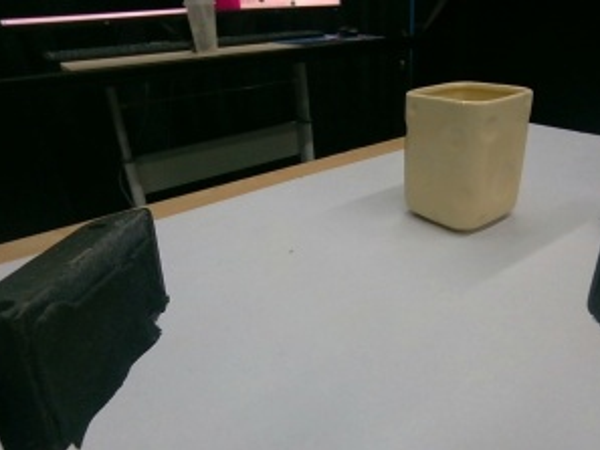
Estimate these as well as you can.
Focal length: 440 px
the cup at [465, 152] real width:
9.8 centimetres
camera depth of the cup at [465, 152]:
33.8 centimetres
